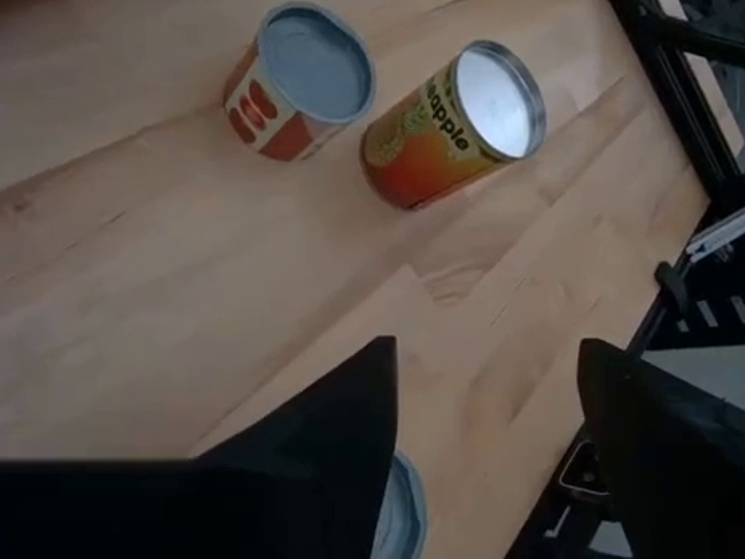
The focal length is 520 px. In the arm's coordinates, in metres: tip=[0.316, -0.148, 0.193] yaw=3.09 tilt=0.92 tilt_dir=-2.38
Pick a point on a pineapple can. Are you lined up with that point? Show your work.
Pineapple can: at (467, 124)
Where the gripper would land if it went straight down: (198, 394)
Error right in the picture ~ 0.083 m
Error up in the picture ~ 0.133 m
Picture right, in the arm's axes = (cos(yaw), sin(yaw)) = (cos(3.09), sin(3.09)) = (-0.999, 0.052)
Picture up, in the arm's axes = (-sin(yaw), cos(yaw)) = (-0.052, -0.999)
Move = error right * picture right + error up * picture up = 0.083 * (-0.999, 0.052) + 0.133 * (-0.052, -0.999) = (-0.090, -0.129) m
New position = tip + move = (0.316, -0.148) + (-0.090, -0.129) = (0.226, -0.277) m
Distance to move = sqrt((-0.090)**2 + (-0.129)**2) = 0.157 m
Lined up (within 0.02 m)? 0.157 >= 0.02, so no
